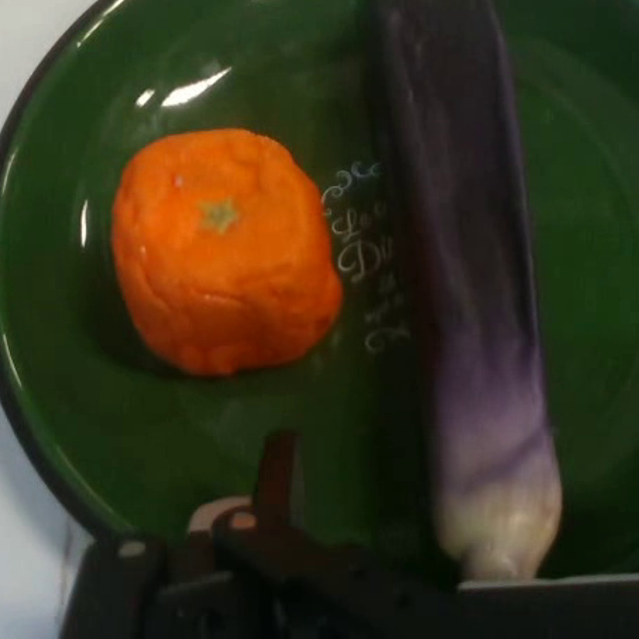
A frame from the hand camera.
Prompt: Please check if the orange fruit's width goes beyond 10 cm.
Response: Nope.

Prompt: Let me know the depth of the dark green plate. Round it.
Response: Roughly 25 cm.

Prompt: Next, the distance between the dark green plate seen at (621, 244) and the orange fruit seen at (226, 250). Round it.
Response: Roughly 12 cm in a straight line.

